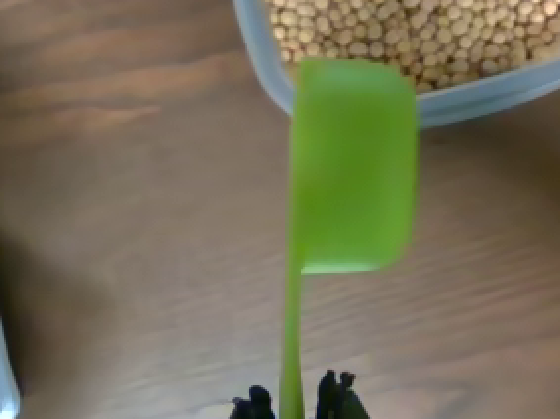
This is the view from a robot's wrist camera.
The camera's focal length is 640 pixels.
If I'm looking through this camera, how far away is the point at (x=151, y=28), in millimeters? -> about 341mm
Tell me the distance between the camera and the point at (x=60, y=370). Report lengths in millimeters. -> about 319mm
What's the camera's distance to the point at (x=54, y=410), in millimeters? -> about 316mm
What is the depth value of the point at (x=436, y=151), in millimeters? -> about 327mm
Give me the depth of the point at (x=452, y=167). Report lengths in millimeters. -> about 325mm
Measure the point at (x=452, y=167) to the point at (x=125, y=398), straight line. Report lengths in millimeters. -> about 200mm
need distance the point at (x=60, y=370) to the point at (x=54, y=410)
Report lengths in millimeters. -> about 20mm
